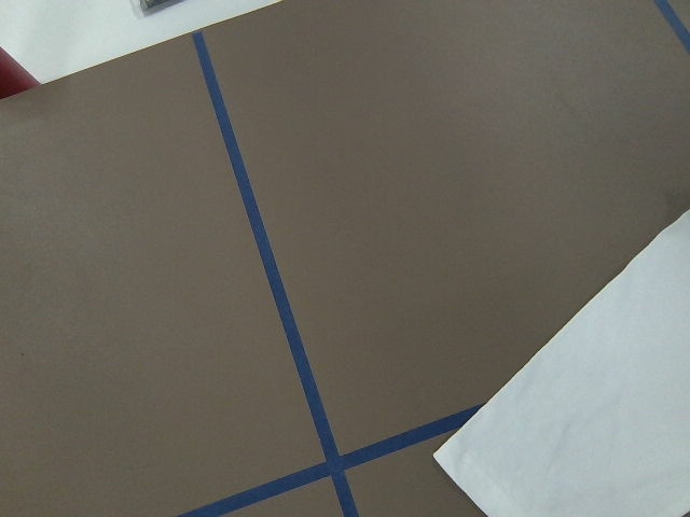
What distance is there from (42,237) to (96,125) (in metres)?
0.109

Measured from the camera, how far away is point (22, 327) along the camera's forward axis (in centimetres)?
40.3

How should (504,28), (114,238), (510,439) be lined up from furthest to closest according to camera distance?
1. (504,28)
2. (114,238)
3. (510,439)

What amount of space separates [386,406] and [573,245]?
0.627ft

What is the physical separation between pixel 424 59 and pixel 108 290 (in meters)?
0.332

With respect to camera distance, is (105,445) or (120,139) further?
(120,139)

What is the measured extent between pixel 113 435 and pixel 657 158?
1.568 ft

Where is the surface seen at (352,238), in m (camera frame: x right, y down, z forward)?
(0.005, -0.019, 0.404)

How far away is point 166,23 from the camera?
1.896 feet

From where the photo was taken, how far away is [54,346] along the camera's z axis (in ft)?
1.303

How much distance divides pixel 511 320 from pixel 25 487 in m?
0.384

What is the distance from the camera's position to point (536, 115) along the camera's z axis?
1.382 ft

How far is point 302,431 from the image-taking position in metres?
0.368

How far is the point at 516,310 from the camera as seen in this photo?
0.381 metres

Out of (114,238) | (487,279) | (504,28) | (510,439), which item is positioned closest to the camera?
(510,439)

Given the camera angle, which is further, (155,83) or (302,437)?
(155,83)

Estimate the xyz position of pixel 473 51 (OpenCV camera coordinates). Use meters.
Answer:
(0.113, -0.185, 0.441)

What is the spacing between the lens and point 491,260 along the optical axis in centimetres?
39.2

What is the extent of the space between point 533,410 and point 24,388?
387mm

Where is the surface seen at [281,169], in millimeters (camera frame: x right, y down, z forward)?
(-54, -78, 424)

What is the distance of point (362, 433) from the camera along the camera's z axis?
1.199 ft

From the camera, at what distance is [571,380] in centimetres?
36.4
